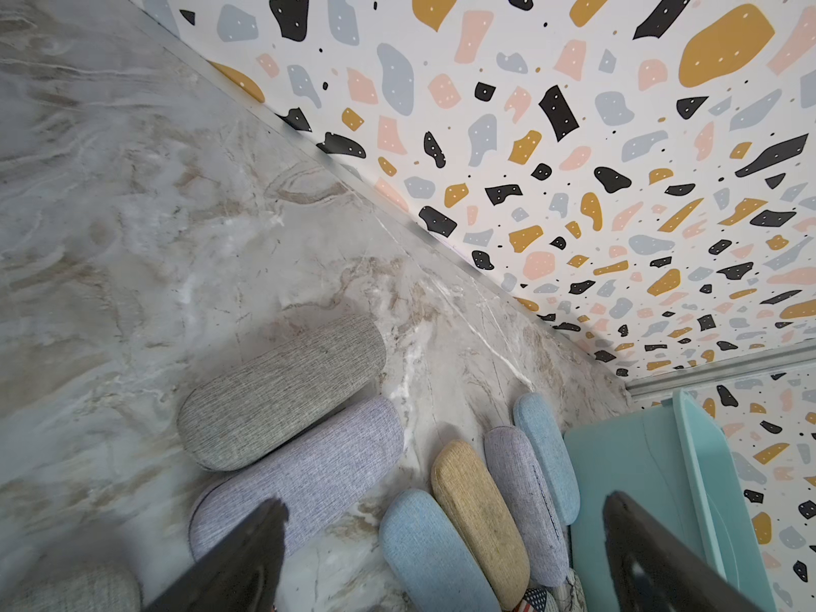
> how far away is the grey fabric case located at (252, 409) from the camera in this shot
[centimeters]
Approximately 22.3 centimeters.
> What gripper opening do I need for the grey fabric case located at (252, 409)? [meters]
Approximately 0.056 meters.
